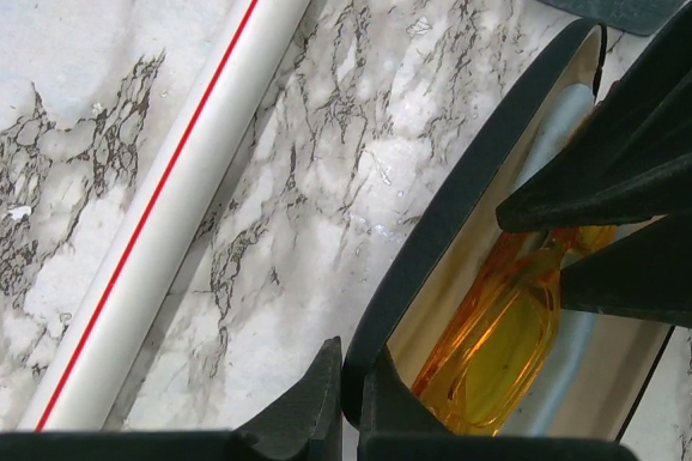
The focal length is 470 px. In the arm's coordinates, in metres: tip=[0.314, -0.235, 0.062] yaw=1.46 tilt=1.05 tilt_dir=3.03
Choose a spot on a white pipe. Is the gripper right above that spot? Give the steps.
White pipe: pixel (79, 388)
Where the gripper would land: (363, 358)
Error right in the image ≈ -0.099 m
Error up in the image ≈ -0.012 m
Image right, in the arm's axes = (cos(yaw), sin(yaw)) = (cos(1.46), sin(1.46)) = (0.111, 0.994)
Image up, in the arm's axes = (-sin(yaw), cos(yaw)) = (-0.994, 0.111)
Move = error right × image right + error up × image up = -0.099 × (0.111, 0.994) + (-0.012) × (-0.994, 0.111) = (0.001, -0.100) m
New position = tip + move = (0.314, -0.235) + (0.001, -0.100) = (0.315, -0.335) m
Length of the move = √(0.001² + (-0.100)²) = 0.100 m
Lined up (within 0.02 m)? 0.100 ≥ 0.02, so no
